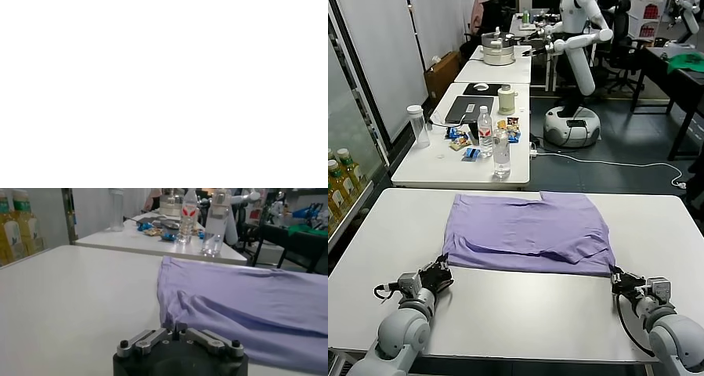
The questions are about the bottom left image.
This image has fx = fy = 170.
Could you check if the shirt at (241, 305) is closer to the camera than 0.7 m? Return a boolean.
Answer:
True
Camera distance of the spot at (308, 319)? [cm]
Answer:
28.7 cm from the camera.
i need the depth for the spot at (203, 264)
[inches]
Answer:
Close to 18.8 in.
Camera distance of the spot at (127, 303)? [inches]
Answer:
The spot at (127, 303) sits about 10.8 in away.
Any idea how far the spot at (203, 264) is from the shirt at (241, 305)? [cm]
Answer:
Straight line: 20.5 cm.
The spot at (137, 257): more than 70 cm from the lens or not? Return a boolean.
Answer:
False
